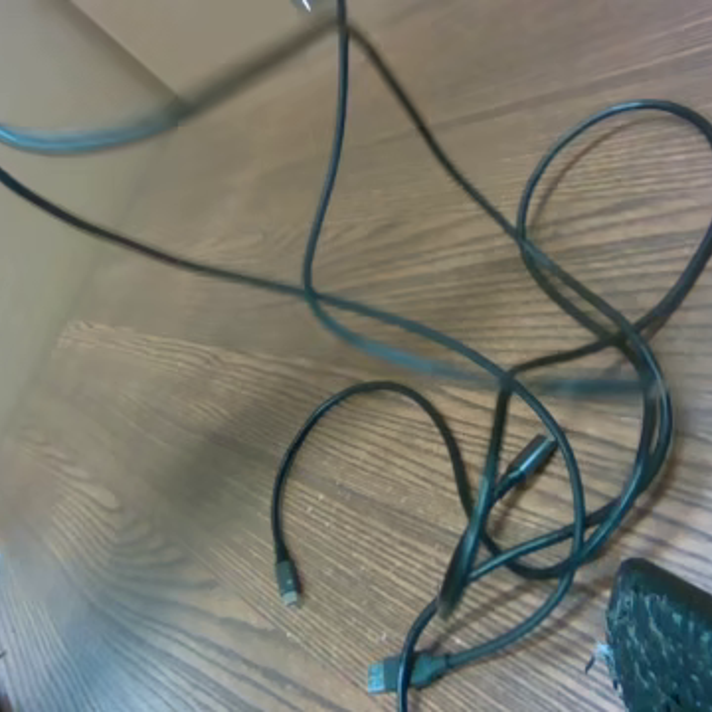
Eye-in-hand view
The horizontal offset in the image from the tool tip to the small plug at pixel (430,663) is 2.3in right.
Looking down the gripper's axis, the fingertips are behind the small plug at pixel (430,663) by 5.3in.
